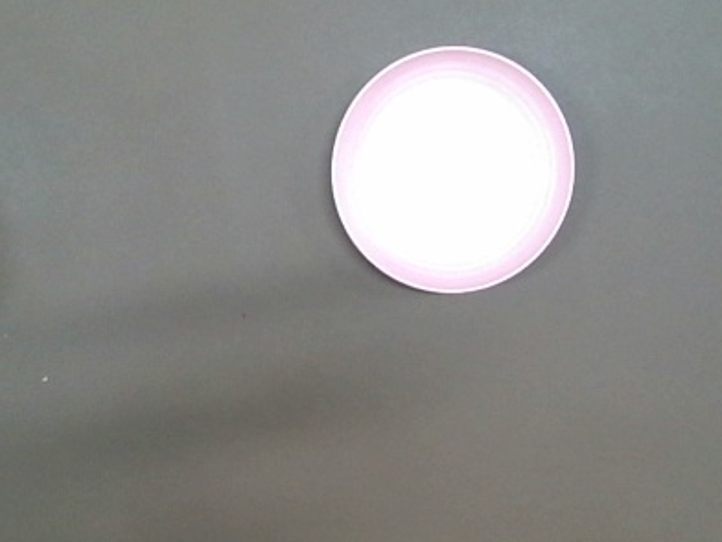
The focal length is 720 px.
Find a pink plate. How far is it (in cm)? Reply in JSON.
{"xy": [454, 168], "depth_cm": 59.5}
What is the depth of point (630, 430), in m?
0.646
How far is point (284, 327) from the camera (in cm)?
62.9
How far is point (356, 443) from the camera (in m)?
0.650
